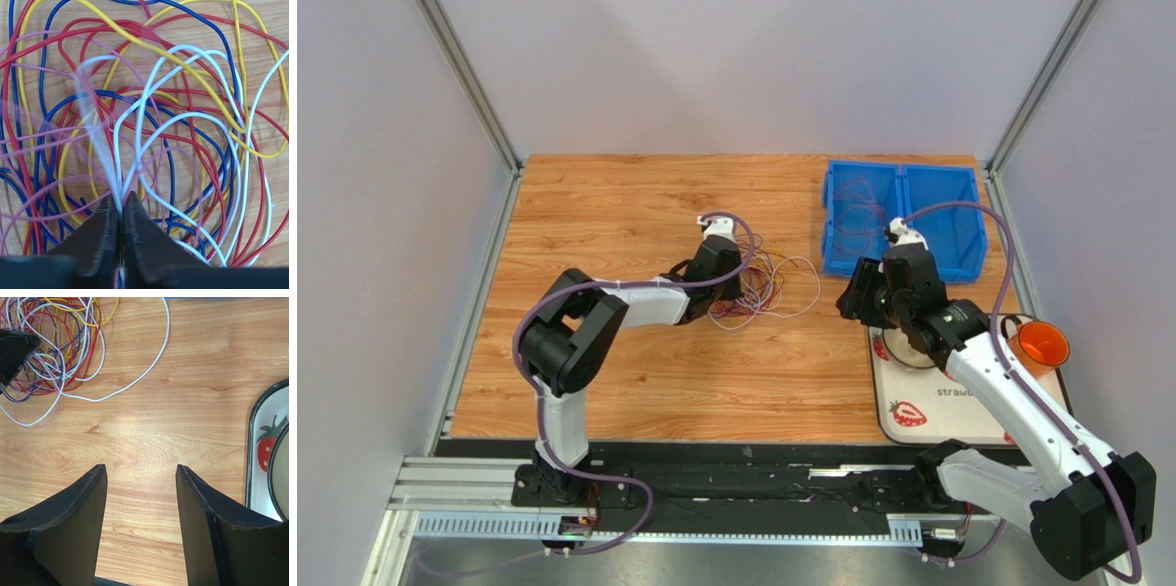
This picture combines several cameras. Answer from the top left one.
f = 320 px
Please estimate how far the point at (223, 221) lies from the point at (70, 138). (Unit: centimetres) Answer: 9.4 cm.
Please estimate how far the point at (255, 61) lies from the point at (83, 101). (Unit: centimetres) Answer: 10.3 cm.
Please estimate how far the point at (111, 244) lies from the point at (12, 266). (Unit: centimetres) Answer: 5.6 cm.
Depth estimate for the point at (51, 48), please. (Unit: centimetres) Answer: 15.8 cm.
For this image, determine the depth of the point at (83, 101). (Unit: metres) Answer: 0.159 m.
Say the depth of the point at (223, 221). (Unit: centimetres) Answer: 17.9 cm.
